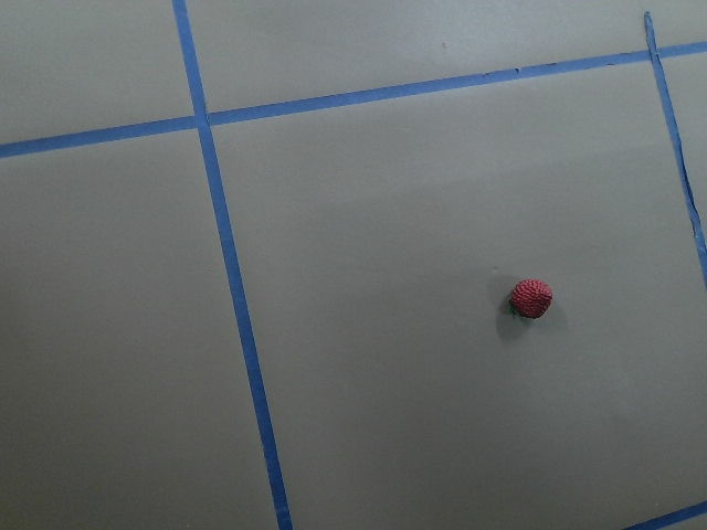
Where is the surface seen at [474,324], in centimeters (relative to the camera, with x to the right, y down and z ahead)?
(9.7, 4.5, 41.2)

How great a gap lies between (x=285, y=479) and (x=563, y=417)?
22.7cm

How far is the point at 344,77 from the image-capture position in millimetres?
411

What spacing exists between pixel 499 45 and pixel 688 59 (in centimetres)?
18.3

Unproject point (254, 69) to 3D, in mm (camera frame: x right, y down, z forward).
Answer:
(-78, -155, 401)

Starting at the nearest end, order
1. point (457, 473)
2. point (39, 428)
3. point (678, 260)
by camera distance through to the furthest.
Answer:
point (39, 428), point (457, 473), point (678, 260)

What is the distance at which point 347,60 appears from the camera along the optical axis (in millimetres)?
413

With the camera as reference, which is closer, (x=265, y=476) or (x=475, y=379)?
(x=265, y=476)

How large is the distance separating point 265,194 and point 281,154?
0.034 meters

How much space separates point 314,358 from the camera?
0.391 metres

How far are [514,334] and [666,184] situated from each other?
19.5cm

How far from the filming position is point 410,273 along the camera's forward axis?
407 millimetres

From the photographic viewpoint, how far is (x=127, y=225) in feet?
1.238

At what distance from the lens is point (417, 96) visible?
1.377ft

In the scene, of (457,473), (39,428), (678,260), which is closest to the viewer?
(39,428)

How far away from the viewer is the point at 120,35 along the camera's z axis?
1.272ft

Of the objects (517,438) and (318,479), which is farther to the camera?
(517,438)

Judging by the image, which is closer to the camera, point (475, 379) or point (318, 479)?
point (318, 479)

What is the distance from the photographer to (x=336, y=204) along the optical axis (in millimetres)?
402

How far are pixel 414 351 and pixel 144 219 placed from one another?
0.228m

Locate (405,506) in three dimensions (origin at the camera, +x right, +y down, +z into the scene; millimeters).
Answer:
(40, 182, 392)

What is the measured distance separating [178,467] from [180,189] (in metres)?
0.204

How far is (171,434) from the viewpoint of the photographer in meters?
0.371
